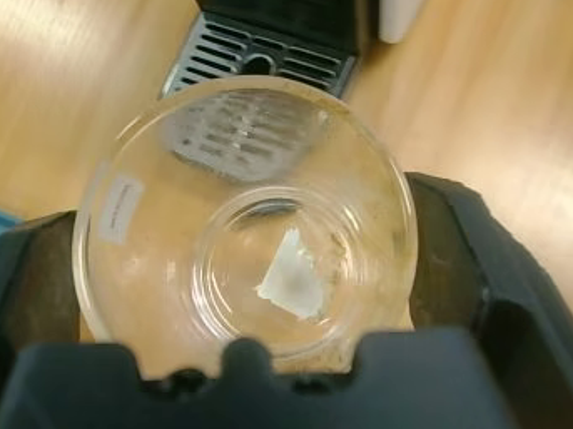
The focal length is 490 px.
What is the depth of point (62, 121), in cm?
29.0
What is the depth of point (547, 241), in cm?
21.5
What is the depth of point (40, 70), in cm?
30.1
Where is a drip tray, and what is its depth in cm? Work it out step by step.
Position in the image: (223, 47)
Opposite edges: (179, 55), (353, 55)
Apparent size = 353 − 179 = 174 px
Actual size ≈ 8.5 cm
Depth = focal length × actual size ÷ apparent size = 490 × 8.5 ÷ 174 = 23.9 cm
